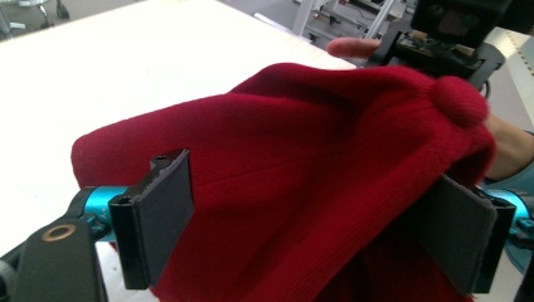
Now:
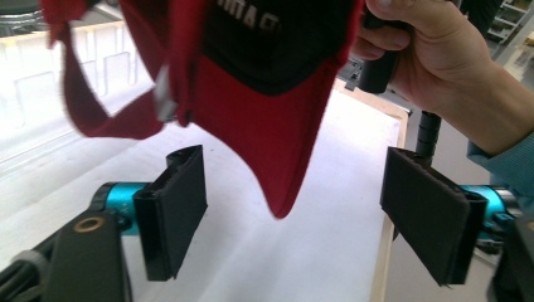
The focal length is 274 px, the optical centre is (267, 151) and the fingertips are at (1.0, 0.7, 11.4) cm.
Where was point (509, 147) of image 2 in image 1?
[512, 175]
